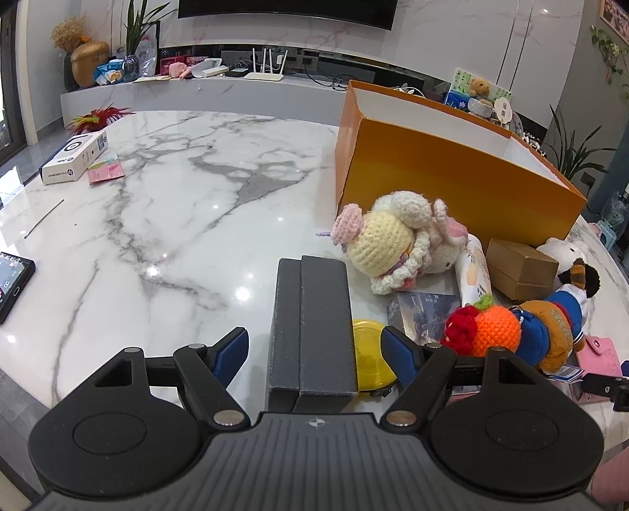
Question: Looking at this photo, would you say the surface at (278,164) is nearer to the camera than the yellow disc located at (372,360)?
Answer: no

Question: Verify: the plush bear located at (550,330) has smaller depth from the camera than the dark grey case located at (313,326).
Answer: no

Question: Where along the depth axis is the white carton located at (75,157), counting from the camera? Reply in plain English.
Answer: Its depth is about 24.6 cm.

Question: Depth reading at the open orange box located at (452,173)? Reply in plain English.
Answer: About 20.2 cm.

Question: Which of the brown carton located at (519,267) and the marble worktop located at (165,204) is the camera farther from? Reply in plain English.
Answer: That would be the marble worktop.

